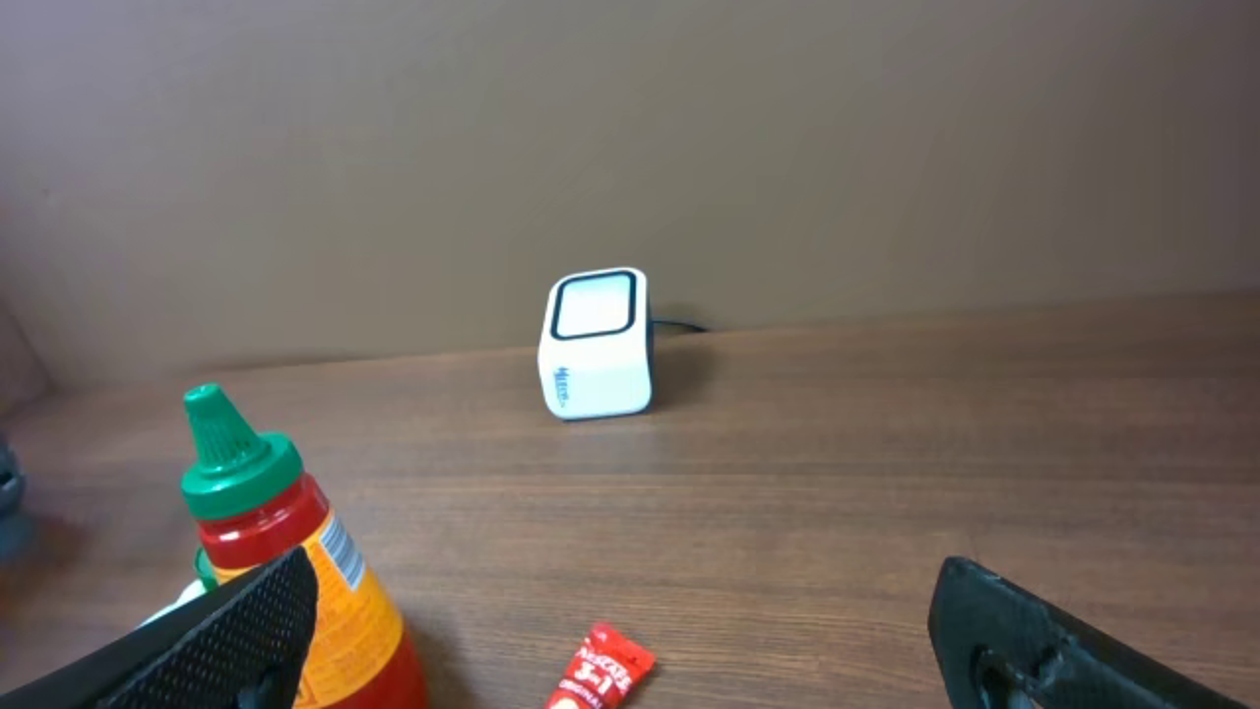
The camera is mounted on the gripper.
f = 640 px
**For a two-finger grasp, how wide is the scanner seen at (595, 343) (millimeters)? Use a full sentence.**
Side to side, the width of the scanner seen at (595, 343) is about 93mm.

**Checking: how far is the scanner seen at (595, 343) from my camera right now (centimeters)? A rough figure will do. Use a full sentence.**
The scanner seen at (595, 343) lies at roughly 51cm from the camera.

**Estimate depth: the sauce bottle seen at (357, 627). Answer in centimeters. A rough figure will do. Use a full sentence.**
The camera sees the sauce bottle seen at (357, 627) at a depth of 26cm.

